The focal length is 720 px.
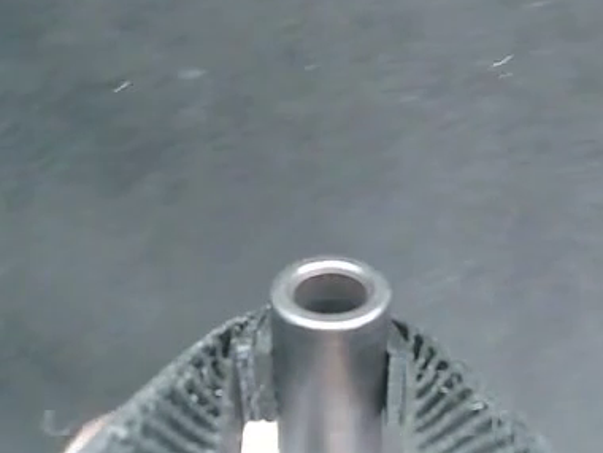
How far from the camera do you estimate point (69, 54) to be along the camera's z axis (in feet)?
0.68

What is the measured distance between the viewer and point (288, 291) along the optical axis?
118 millimetres

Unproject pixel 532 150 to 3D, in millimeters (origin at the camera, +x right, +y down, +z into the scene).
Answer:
(71, -23, 217)

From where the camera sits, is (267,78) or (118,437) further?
(267,78)

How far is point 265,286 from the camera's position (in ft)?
0.71

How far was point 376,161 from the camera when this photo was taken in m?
0.21

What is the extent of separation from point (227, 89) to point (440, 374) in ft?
0.41

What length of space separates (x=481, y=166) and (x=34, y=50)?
0.13 m

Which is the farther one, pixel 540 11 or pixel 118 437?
pixel 540 11

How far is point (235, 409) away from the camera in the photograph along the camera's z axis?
0.360 ft

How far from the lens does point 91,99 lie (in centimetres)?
20.9

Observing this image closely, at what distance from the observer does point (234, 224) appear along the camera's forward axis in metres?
0.21

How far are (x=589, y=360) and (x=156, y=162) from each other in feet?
0.48

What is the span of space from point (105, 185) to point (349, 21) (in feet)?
0.28

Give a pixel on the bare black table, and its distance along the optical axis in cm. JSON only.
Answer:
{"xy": [556, 56], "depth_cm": 21.6}

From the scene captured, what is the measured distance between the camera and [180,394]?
105mm

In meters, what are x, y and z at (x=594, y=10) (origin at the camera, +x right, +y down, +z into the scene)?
(0.089, -0.066, 0.215)
